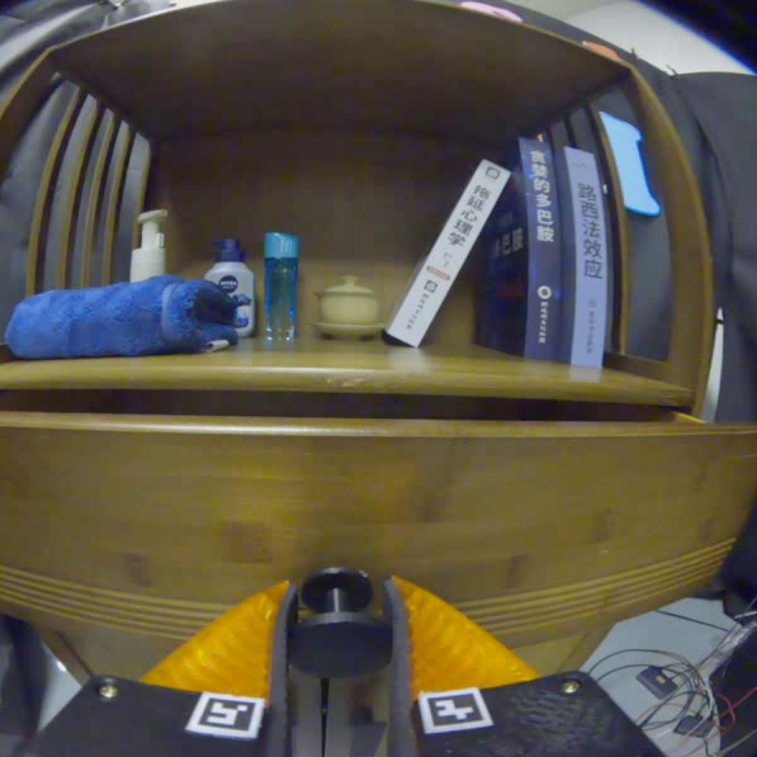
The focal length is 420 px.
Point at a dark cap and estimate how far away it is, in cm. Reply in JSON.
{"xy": [231, 251], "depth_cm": 42.9}
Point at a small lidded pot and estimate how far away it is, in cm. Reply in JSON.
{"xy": [348, 302], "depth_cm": 41.7}
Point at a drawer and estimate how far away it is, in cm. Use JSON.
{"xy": [322, 502], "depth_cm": 15.1}
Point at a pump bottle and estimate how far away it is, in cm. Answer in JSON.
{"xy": [147, 245], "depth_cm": 39.8}
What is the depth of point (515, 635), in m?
0.17
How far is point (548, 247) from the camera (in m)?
0.31
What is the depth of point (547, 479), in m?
0.15
